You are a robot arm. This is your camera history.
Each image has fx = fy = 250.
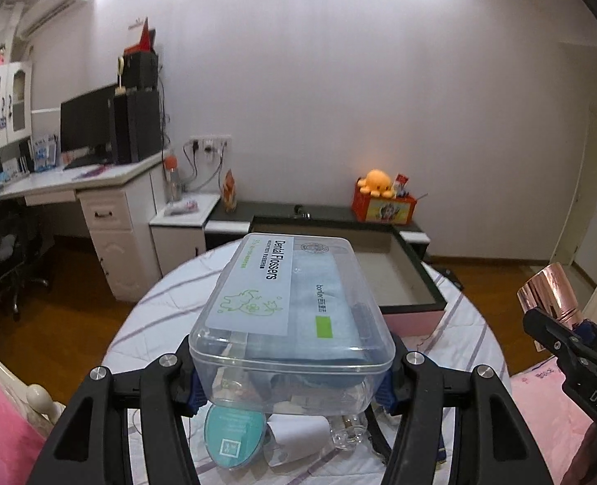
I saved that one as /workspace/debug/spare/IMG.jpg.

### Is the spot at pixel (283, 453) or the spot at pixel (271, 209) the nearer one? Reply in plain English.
The nearer one is the spot at pixel (283, 453).

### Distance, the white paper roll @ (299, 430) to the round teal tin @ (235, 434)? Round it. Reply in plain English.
That's roughly 2 inches.

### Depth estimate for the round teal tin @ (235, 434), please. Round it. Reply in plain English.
It's about 6 inches away.

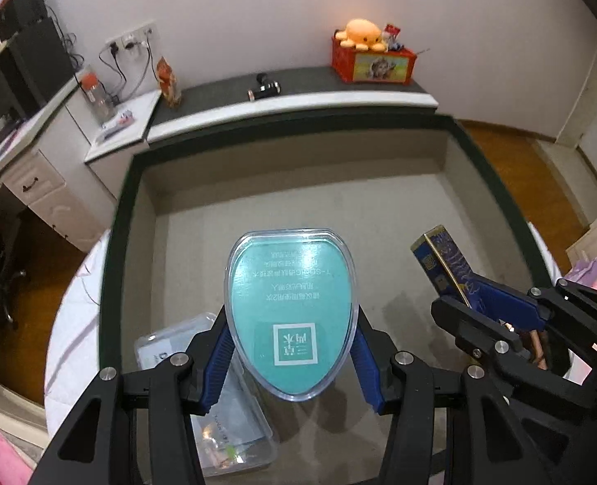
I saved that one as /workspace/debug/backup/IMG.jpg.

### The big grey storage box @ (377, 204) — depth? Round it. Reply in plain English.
Depth: 8 inches.

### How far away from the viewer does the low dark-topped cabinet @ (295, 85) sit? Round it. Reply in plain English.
Depth: 34 inches.

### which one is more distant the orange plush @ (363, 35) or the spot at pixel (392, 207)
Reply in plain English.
The orange plush @ (363, 35) sits farther back.

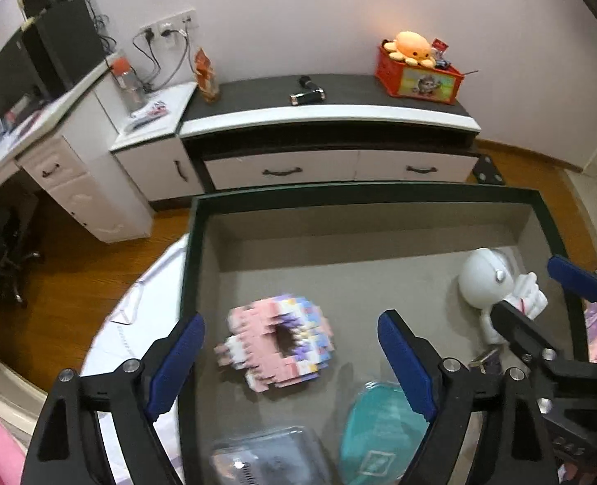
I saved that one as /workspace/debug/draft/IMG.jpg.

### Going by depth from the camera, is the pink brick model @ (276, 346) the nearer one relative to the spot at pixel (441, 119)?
Yes

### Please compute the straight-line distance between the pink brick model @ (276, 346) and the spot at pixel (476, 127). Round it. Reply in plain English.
They're about 44 inches apart.

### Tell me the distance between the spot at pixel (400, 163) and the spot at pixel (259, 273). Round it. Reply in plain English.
Roughly 37 inches in a straight line.

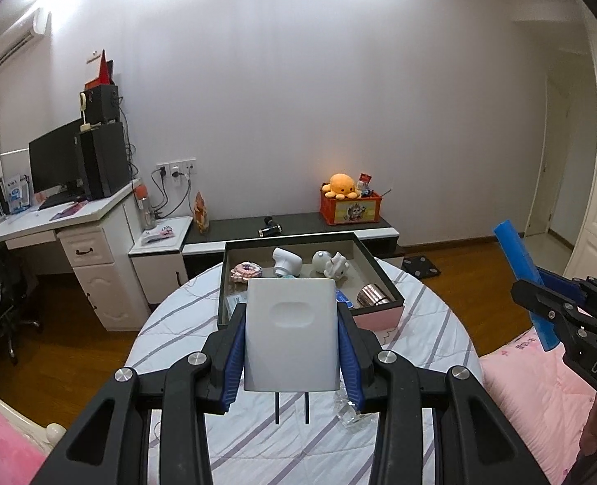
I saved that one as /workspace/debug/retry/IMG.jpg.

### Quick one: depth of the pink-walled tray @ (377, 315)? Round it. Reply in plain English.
Roughly 14 inches.

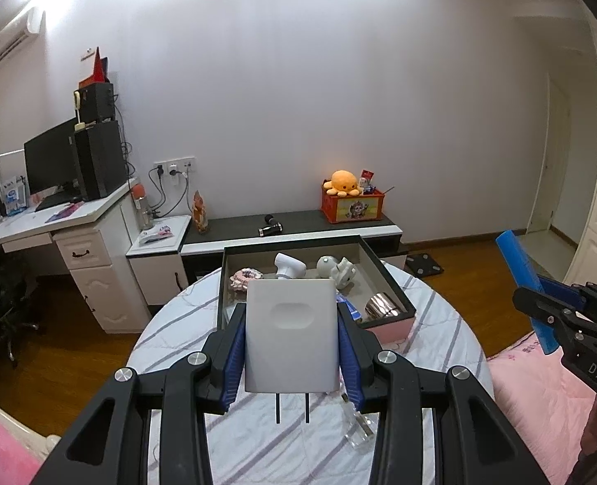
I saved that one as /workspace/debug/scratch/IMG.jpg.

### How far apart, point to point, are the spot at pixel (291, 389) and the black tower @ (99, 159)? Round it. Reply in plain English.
About 52 inches apart.

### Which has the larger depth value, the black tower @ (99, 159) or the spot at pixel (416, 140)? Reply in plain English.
It's the spot at pixel (416, 140).

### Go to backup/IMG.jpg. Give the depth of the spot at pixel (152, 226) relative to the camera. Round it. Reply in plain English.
Around 7 inches.

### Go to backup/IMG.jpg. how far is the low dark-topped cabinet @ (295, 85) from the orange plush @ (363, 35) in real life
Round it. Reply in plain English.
I get 14 inches.

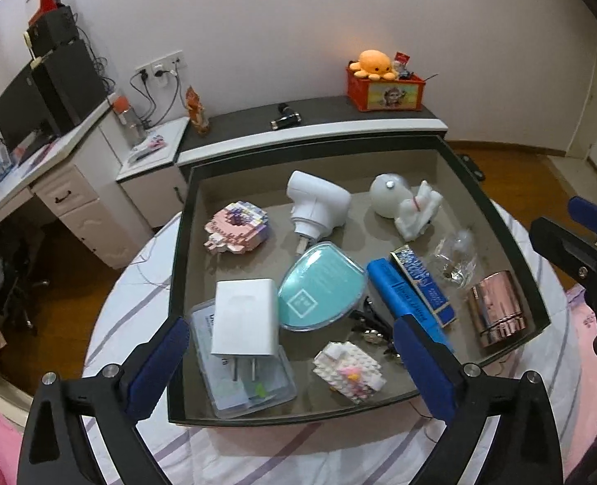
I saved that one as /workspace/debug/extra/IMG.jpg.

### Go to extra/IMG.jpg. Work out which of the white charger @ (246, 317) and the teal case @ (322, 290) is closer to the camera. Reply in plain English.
Pretty sure it's the white charger.

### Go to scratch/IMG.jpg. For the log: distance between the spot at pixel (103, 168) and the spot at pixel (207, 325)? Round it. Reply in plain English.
Estimated: 43 inches.

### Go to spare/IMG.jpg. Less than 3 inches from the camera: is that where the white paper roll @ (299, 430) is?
No

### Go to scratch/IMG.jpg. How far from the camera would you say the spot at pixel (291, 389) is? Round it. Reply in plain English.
3 inches, roughly.

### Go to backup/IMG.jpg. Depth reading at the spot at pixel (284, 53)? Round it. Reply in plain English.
The depth is 35 inches.

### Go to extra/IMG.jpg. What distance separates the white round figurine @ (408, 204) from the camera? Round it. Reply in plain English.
Roughly 8 inches from the viewpoint.

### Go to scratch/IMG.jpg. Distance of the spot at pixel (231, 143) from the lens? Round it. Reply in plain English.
I'd say 51 inches.

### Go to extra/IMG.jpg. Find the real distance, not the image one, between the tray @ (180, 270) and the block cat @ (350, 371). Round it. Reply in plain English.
Roughly 6 inches.

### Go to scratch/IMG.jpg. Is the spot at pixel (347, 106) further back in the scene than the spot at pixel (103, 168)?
Yes

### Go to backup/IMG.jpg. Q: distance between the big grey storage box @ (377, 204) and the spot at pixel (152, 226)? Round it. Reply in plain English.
Straight line: 7 inches.

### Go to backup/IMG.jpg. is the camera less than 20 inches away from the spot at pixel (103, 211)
No

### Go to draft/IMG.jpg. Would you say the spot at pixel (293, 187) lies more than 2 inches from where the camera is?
Yes

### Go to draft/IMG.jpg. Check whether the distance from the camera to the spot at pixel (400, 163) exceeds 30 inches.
Yes

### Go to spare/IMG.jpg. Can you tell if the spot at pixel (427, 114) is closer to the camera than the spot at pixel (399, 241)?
No

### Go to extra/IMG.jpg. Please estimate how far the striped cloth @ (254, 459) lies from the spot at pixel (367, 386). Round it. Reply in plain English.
Looks like 4 inches.

